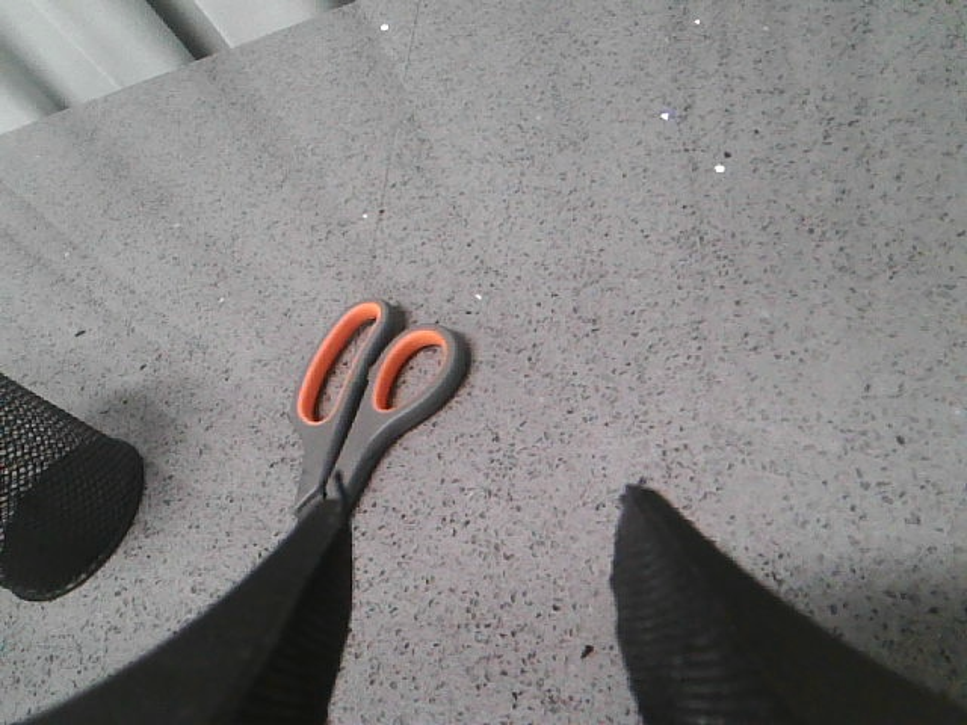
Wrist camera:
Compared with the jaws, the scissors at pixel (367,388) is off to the left.
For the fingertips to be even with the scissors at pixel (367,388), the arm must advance 8 inches.
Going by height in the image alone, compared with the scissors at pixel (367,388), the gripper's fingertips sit lower.
